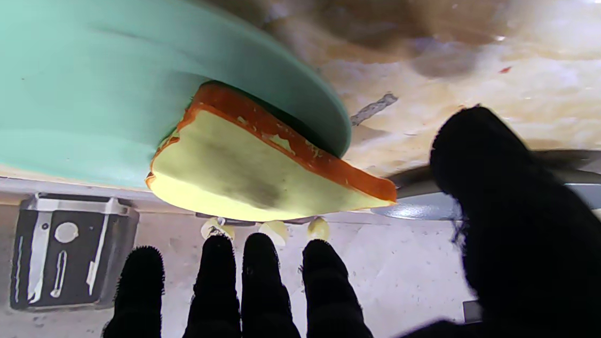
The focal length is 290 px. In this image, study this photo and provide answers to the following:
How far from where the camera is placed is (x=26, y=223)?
0.271 metres

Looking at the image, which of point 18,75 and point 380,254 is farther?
point 380,254

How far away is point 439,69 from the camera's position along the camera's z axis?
10.8cm

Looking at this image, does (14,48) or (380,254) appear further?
(380,254)

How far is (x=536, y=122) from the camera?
0.153 m

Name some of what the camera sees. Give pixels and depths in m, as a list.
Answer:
- black box (72, 252): 0.286 m

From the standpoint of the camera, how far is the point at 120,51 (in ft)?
0.262

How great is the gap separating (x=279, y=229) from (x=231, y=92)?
0.346 metres

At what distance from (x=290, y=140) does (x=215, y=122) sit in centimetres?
3.1

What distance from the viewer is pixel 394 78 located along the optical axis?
0.113 metres

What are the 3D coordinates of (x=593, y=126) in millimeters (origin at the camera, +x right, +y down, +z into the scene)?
(152, -22, 158)

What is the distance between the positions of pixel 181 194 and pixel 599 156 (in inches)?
11.16

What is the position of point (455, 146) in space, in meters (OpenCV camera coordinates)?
(0.039, -0.006, 0.075)

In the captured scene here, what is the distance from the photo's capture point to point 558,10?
0.081m

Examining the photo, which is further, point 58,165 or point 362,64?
point 58,165

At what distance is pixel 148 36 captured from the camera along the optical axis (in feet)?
0.244

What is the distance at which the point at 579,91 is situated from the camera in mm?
124

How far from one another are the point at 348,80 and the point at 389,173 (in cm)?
15.4
